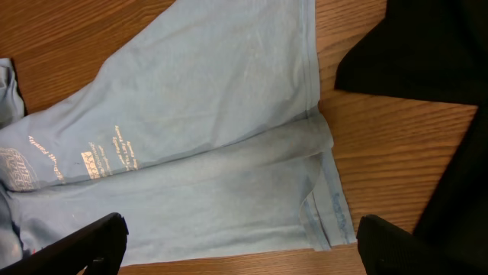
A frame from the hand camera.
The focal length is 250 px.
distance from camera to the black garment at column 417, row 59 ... 0.23 meters.
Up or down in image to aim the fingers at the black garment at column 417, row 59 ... Up.
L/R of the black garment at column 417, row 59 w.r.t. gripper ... Right.
